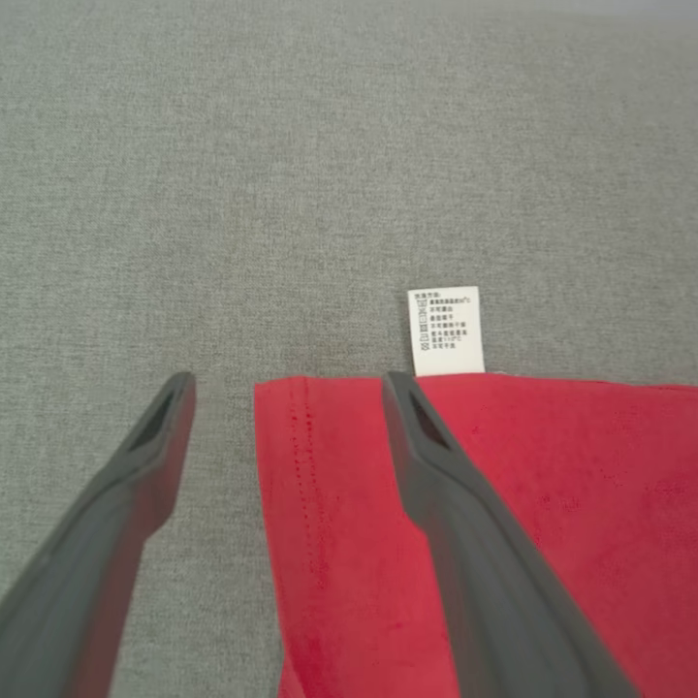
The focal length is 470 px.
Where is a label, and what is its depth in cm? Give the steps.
Location: (444, 329)
Opposite edges: (442, 288), (449, 373)
Span in the image = sqrt((449 - 442)^2 + (373 - 288)^2) = 85 px
Real span ≈ 3.2 cm
Depth = focal length * real span / span in the image = 470 * 3.2 / 85 = 17.7 cm
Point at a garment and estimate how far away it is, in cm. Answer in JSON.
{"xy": [587, 503], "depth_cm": 15.0}
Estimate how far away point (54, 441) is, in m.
0.165
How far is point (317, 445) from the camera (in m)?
0.149
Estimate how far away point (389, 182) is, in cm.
19.5
